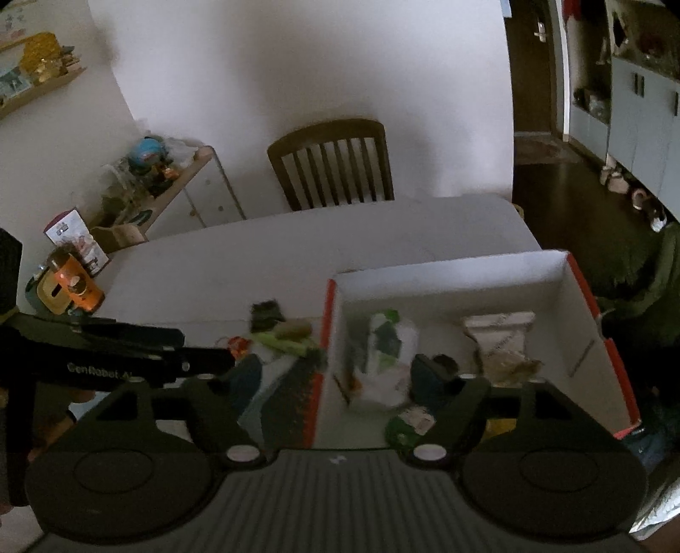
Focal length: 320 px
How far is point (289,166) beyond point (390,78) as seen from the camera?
approximately 213 mm

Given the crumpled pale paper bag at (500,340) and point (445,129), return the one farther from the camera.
point (445,129)

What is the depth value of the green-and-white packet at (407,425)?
approximately 283 mm

